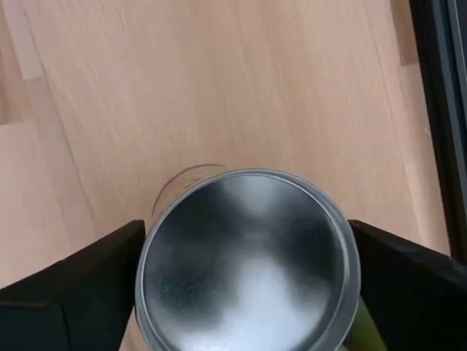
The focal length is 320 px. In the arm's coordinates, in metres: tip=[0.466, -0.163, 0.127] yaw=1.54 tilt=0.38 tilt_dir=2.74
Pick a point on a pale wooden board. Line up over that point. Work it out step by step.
Pale wooden board: at (201, 88)
Where the gripper would land: (250, 231)
Offset right in the picture ≈ -0.011 m
Offset up in the picture ≈ 0.071 m
Picture right, in the arm's axes = (cos(yaw), sin(yaw)) = (cos(1.54), sin(1.54)) = (0.031, 1.000)
Picture up, in the arm's axes = (-sin(yaw), cos(yaw)) = (-1.000, 0.031)
Move = offset right × picture right + offset up × picture up = -0.011 × (0.031, 1.000) + 0.071 × (-1.000, 0.031) = (-0.071, -0.009) m
Target = tip + move = (0.466, -0.163) + (-0.071, -0.009) = (0.395, -0.172) m
Distance to move = √((-0.071)² + (-0.009)²) = 0.072 m
Lined up to begin with (within 0.02 m)? 0.072 ≥ 0.02, so no
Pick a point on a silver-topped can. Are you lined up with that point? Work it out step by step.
Silver-topped can: at (249, 262)
Where the gripper would land: (250, 231)
Offset right in the picture ≈ -0.003 m
Offset up in the picture ≈ -0.008 m
Picture right, in the arm's axes = (cos(yaw), sin(yaw)) = (cos(1.54), sin(1.54)) = (0.031, 1.000)
Picture up, in the arm's axes = (-sin(yaw), cos(yaw)) = (-1.000, 0.031)
Move = offset right × picture right + offset up × picture up = -0.003 × (0.031, 1.000) + (-0.008) × (-1.000, 0.031) = (0.008, -0.003) m
Target = tip + move = (0.466, -0.163) + (0.008, -0.003) = (0.474, -0.166) m
Distance to move = √(0.008² + (-0.003)²) = 0.009 m
Lined up (within 0.02 m)? 0.009 < 0.02, so yes
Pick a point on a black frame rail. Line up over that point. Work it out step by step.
Black frame rail: at (455, 127)
Where the gripper would land: (250, 231)
Offset right in the picture ≈ 0.188 m
Offset up in the picture ≈ 0.058 m
Picture right, in the arm's axes = (cos(yaw), sin(yaw)) = (cos(1.54), sin(1.54)) = (0.031, 1.000)
Picture up, in the arm's axes = (-sin(yaw), cos(yaw)) = (-1.000, 0.031)
Move = offset right × picture right + offset up × picture up = 0.188 × (0.031, 1.000) + 0.058 × (-1.000, 0.031) = (-0.052, 0.190) m
Target = tip + move = (0.466, -0.163) + (-0.052, 0.190) = (0.414, 0.027) m
Distance to move = √((-0.052)² + 0.190²) = 0.197 m
Lined up to begin with (within 0.02 m)? 0.197 ≥ 0.02, so no
